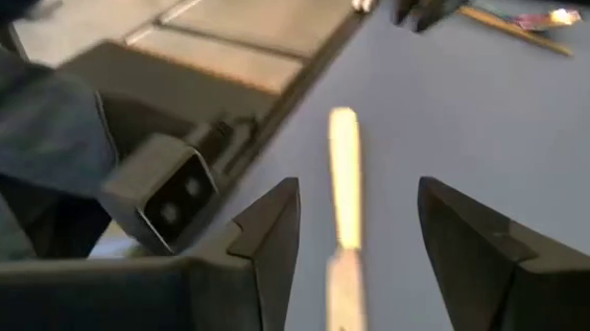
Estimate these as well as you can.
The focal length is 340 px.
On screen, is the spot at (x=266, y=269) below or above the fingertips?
The spot at (x=266, y=269) appears below the fingertips in the camera image.
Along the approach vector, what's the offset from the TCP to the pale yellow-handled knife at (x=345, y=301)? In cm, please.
The remaining forward travel before the fingers are even with the pale yellow-handled knife at (x=345, y=301) is 3.6 cm.
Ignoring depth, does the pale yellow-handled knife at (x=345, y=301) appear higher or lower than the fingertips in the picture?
In the picture, the pale yellow-handled knife at (x=345, y=301) appears lower than the fingertips.
